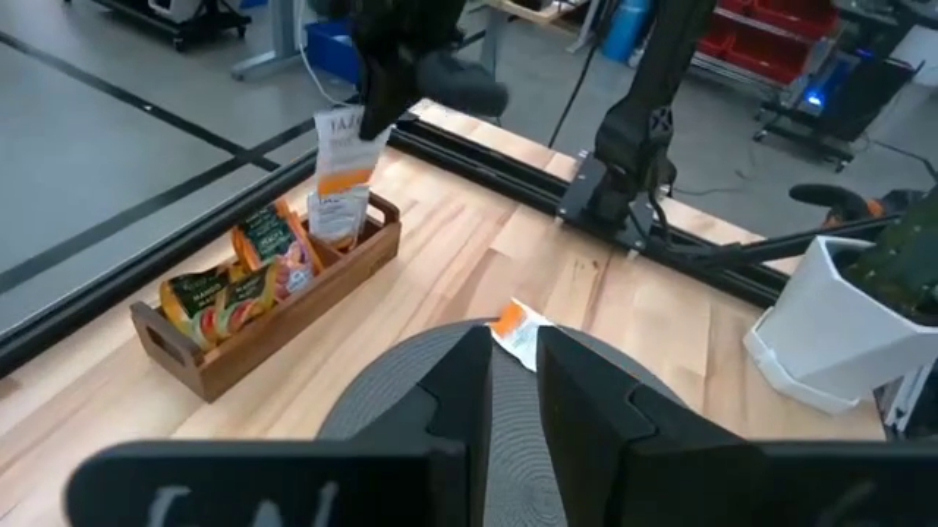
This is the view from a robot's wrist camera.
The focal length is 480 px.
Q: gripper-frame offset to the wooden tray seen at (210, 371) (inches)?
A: You'd move 8.2 inches left, 5.5 inches down and 8.2 inches forward.
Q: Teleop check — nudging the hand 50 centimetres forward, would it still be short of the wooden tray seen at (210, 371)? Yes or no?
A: No.
